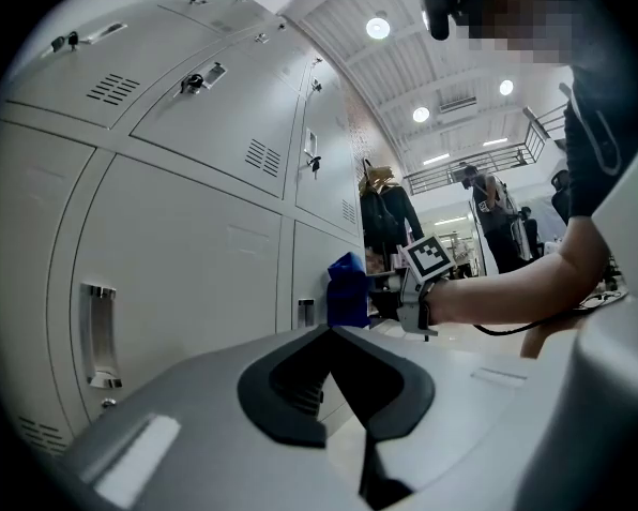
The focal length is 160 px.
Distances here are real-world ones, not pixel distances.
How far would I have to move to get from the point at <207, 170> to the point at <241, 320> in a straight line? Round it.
Approximately 21 centimeters
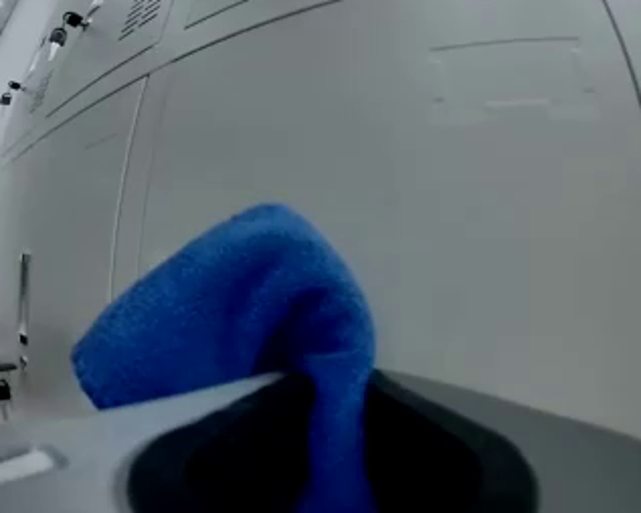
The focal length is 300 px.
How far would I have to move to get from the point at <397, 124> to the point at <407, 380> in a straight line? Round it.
Approximately 10 centimeters
